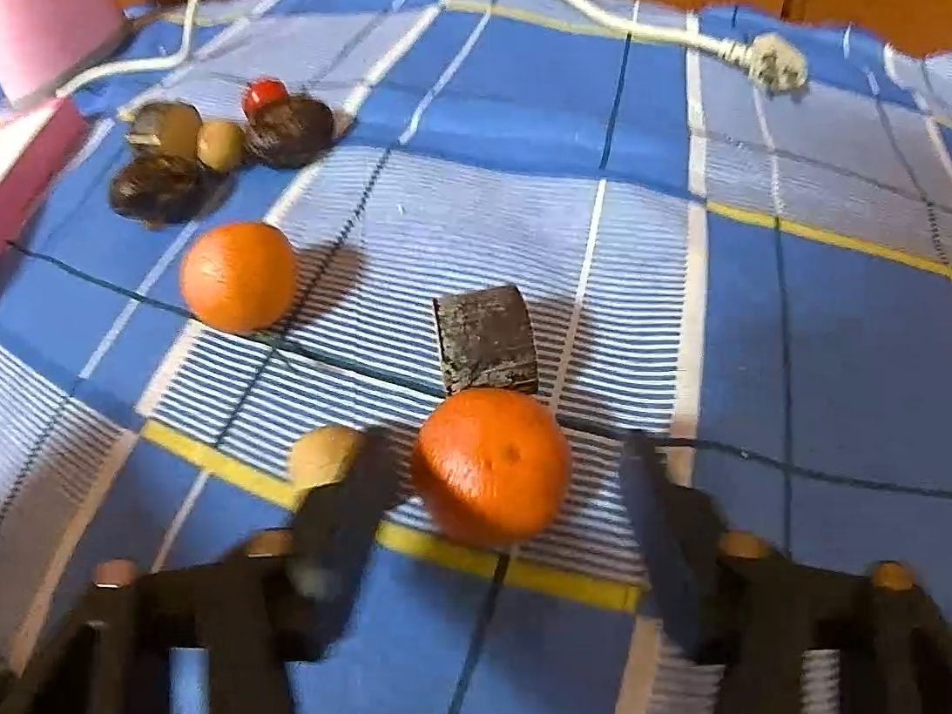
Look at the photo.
To reach the small tan fruit located at (222, 138), does the cloth located at (914, 343) need to go left or right, judging by the image?
A) left
B) right
=> A
Which way does the orange located at (489, 469) have to go in the picture to reach the cloth located at (914, 343)? Up or down?
A) up
B) down
=> A
The small tan fruit located at (222, 138) stays put; if you carried the orange located at (489, 469) there, would you move it right or left across the image?
A) left
B) right
=> A
Up or down: where is the small tan fruit located at (222, 138) in the image relative to the cloth located at (914, 343)?
A) down
B) up
=> B
